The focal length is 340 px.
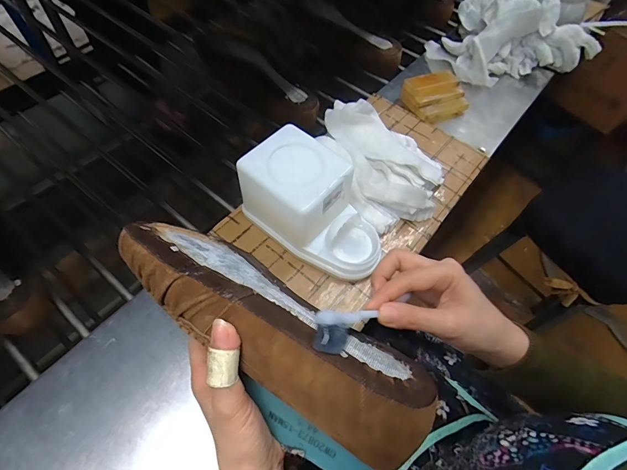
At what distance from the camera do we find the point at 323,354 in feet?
0.710

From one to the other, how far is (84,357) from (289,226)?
273 mm

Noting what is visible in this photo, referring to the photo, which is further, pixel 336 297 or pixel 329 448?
pixel 336 297

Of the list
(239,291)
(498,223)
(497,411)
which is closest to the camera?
(239,291)

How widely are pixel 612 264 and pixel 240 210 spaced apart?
843 millimetres

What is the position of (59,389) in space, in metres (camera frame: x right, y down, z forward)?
(-0.270, 0.164, 0.359)

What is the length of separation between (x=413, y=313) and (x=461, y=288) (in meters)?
0.045

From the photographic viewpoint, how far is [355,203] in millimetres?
474

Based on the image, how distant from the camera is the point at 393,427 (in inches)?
8.08

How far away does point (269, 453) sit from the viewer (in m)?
0.239

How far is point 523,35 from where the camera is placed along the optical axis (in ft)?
2.189

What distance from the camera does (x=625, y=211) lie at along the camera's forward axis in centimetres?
79.7

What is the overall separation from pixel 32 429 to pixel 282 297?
0.310 m

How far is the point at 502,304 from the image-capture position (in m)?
1.268

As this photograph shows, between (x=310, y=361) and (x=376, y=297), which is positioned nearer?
(x=310, y=361)

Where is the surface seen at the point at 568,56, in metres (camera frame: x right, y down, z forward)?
(0.496, -0.347, 0.660)

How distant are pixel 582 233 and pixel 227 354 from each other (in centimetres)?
91.1

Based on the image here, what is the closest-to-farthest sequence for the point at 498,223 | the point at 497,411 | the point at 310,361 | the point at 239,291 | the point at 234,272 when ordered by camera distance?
the point at 310,361 < the point at 239,291 < the point at 234,272 < the point at 497,411 < the point at 498,223

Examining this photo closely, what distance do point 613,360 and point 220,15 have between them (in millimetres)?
1751

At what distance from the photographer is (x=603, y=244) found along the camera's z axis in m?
0.788

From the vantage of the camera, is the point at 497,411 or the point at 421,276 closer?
the point at 421,276

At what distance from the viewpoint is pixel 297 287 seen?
1.388 ft

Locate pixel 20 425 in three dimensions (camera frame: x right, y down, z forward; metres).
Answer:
(-0.296, 0.192, 0.342)
